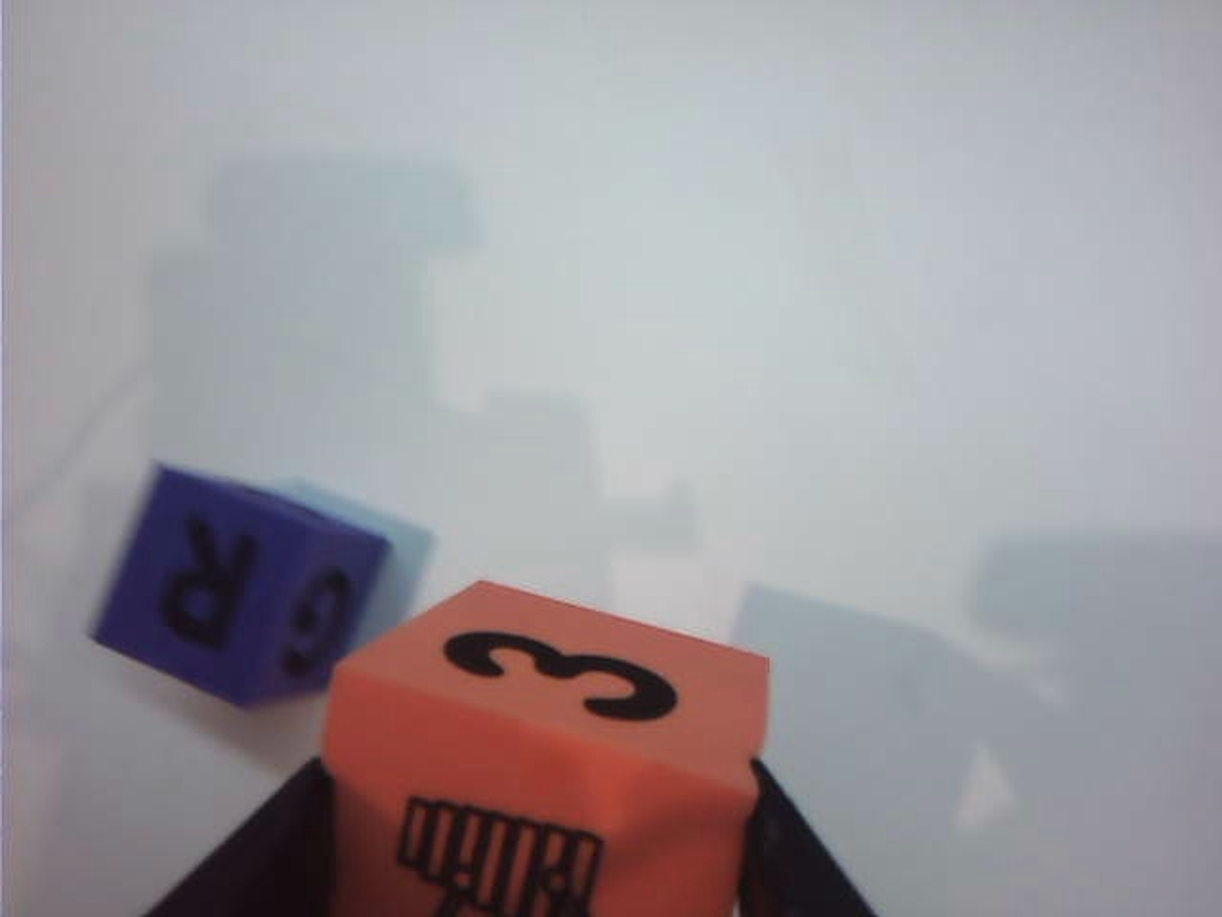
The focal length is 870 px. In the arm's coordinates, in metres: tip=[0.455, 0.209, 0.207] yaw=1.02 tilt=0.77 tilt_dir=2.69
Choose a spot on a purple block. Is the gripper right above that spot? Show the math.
Purple block: pixel (247, 583)
Spot straight below the gripper: (540, 794)
Gap right in the image: about -0.104 m
Gap up in the image: about 0.029 m
Image right, in the arm's axes = (cos(yaw), sin(yaw)) = (cos(1.02), sin(1.02)) = (0.523, 0.852)
Image up, in the arm's axes = (-sin(yaw), cos(yaw)) = (-0.852, 0.523)
Move = gap right * image right + gap up * image up = -0.104 * (0.523, 0.852) + 0.029 * (-0.852, 0.523) = (-0.079, -0.073) m
Target = tip + move = (0.455, 0.209) + (-0.079, -0.073) = (0.376, 0.136) m
Distance to move = sqrt((-0.079)^2 + (-0.073)^2) = 0.108 m
Lined up (within 0.02 m)? 0.108 >= 0.02, so no
